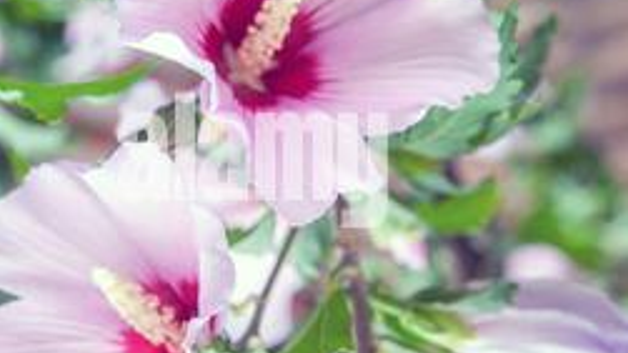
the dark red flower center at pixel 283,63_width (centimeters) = 2.5
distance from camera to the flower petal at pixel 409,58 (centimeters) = 50.1
